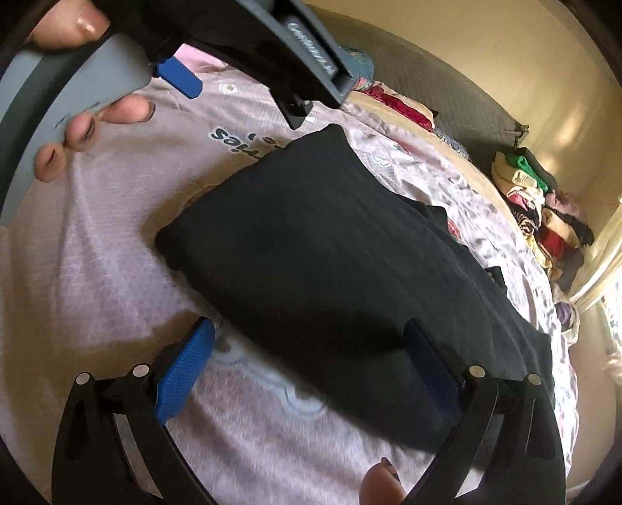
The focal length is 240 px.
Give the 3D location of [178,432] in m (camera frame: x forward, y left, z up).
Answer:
(0.066, 0.053, -0.071)

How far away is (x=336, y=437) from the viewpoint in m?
0.089

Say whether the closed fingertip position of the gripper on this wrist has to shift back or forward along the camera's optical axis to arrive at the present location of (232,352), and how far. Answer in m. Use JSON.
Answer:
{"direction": "back", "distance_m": 0.029}

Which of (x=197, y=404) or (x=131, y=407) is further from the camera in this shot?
(x=197, y=404)

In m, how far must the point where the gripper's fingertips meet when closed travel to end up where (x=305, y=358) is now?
0.029

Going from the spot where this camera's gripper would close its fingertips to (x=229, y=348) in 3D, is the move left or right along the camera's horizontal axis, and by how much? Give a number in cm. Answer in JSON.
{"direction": "left", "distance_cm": 3.8}

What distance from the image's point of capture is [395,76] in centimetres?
135.2

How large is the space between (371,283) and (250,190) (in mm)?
88

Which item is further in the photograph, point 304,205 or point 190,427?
point 304,205

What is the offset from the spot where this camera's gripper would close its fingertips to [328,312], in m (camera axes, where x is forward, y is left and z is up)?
(-0.018, -0.008, 0.009)

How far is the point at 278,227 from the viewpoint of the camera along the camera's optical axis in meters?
0.128

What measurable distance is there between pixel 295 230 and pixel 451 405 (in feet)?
0.369

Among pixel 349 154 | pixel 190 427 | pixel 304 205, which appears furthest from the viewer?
pixel 349 154

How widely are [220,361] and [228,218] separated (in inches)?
2.83

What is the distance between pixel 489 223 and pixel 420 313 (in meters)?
0.498

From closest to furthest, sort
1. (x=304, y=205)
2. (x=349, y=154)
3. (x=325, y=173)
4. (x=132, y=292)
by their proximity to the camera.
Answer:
(x=132, y=292), (x=304, y=205), (x=325, y=173), (x=349, y=154)

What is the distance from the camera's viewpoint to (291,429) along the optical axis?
8.5 cm

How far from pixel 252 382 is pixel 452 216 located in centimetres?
37.4

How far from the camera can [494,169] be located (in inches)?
51.21

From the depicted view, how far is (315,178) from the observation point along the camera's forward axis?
168mm

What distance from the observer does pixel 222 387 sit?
8.8 cm

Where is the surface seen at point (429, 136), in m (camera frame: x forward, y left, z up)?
(1.061, -0.654, 0.645)

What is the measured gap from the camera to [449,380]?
65 mm

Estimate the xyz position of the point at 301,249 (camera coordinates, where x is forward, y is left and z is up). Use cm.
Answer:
(12.5, 0.4, 0.3)

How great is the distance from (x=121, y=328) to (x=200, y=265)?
0.168 feet

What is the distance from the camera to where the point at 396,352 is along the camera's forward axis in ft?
0.360
